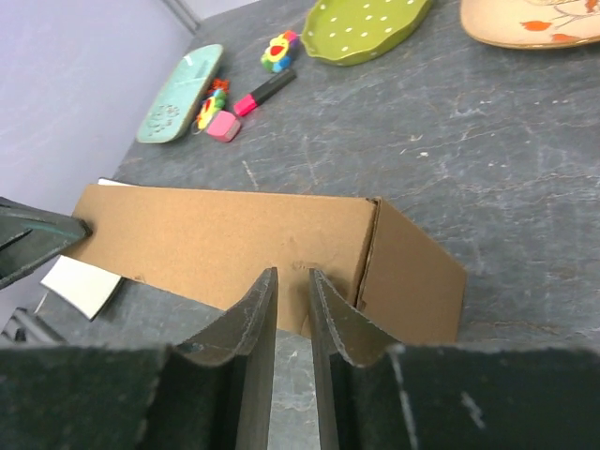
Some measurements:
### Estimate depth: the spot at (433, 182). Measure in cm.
34.7

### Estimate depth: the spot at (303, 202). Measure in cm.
16.5

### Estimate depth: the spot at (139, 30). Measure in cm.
78.6

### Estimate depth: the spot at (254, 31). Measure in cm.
67.0

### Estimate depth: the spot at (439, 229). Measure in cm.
32.5

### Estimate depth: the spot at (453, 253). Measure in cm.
30.9

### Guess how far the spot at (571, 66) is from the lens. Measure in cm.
32.6

